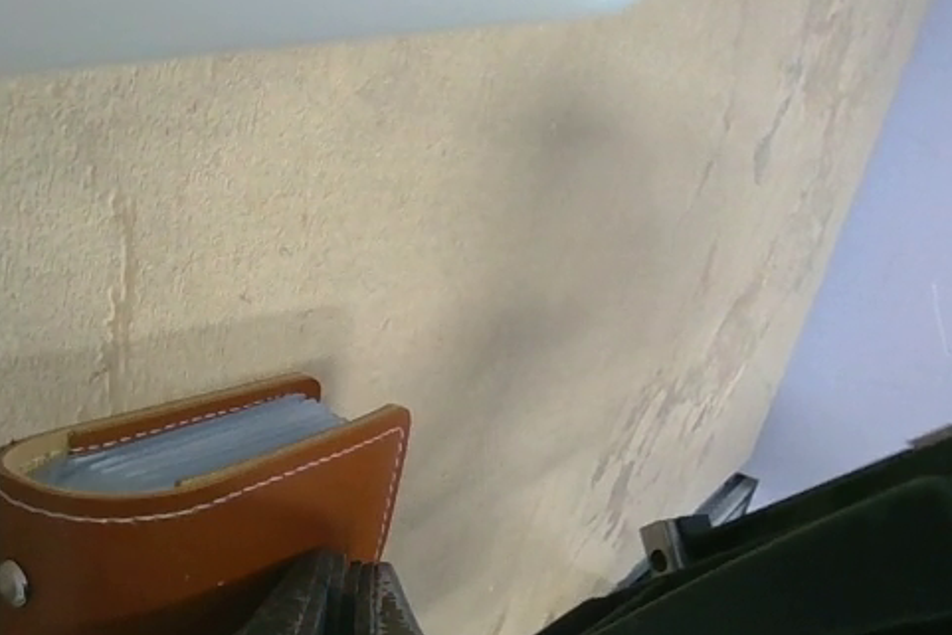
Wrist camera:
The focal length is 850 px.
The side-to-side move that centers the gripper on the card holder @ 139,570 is 2.7 cm left.
